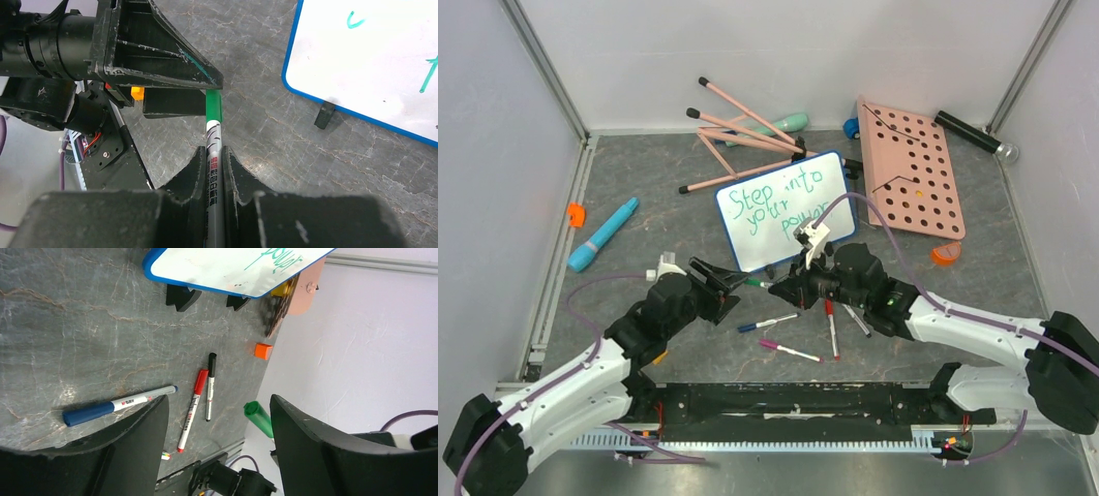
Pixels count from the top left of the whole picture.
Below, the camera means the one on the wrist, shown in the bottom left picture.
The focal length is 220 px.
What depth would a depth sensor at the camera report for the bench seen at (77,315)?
0.161 meters
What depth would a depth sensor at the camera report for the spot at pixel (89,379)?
0.186 meters
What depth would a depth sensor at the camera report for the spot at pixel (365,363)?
0.733 meters
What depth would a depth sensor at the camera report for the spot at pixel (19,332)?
0.134 meters
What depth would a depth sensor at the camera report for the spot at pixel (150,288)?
0.214 meters
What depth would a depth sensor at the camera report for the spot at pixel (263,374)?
0.779 meters
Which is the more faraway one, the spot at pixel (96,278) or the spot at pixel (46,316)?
the spot at pixel (96,278)
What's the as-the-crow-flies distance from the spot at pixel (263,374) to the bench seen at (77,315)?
0.667 meters
